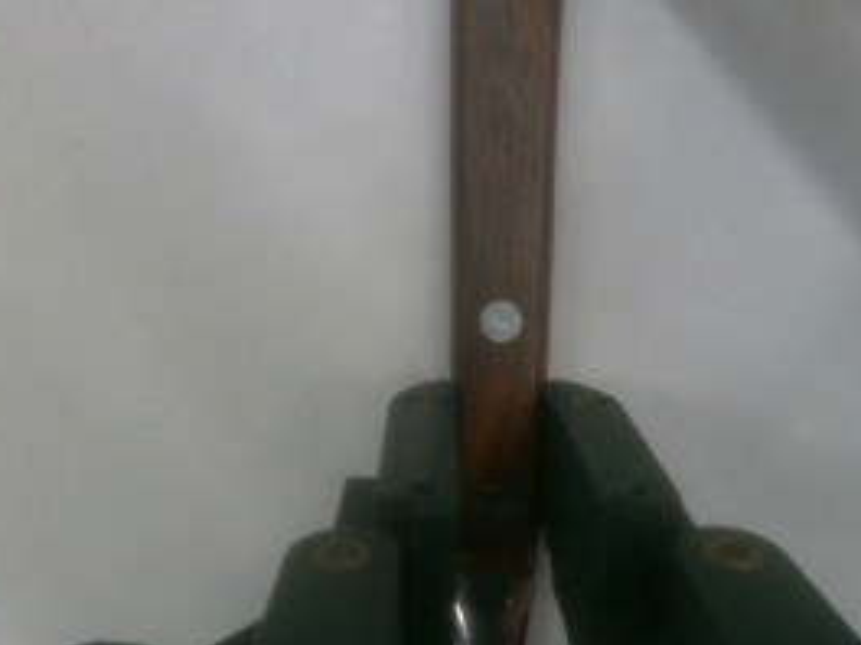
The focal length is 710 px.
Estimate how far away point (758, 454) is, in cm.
11.0
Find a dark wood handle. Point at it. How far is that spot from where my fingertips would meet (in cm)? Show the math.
Where the fingertips would meet: at (492, 432), depth ≈ 11.2 cm
Dark wood handle: at (507, 50), depth ≈ 8.3 cm
Ahead = object depth - fingertip depth = 8.3 - 11.2 = -2.9 cm
Right of the fingertips ≈ 0.0 cm
Down from the fingertips ≈ -4.7 cm
Straight-line distance = sqrt(ahead^2 + right^2 + down^2) = sqrt((-2.9)^2 + 0.0^2 + (-4.7)^2) = 5.5 cm
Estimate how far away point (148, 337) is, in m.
0.116
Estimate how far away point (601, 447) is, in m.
0.077
